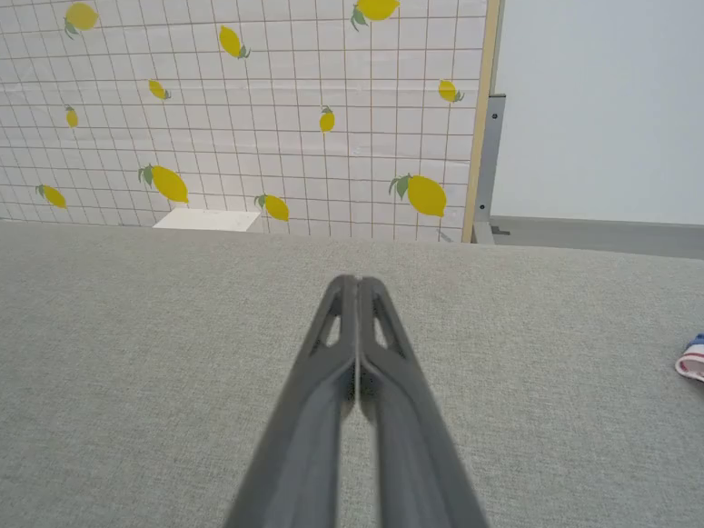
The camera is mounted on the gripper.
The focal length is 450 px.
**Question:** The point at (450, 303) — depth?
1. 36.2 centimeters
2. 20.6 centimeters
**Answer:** 1. 36.2 centimeters

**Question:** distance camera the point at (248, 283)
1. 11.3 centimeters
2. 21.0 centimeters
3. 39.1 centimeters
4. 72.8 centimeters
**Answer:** 3. 39.1 centimeters

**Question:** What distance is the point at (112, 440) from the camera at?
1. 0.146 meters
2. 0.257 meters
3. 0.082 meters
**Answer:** 2. 0.257 meters

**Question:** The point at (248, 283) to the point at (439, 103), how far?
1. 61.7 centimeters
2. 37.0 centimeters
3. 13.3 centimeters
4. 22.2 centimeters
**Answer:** 1. 61.7 centimeters

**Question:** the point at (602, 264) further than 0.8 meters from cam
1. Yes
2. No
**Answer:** 2. No

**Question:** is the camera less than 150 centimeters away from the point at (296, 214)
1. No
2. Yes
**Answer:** 2. Yes

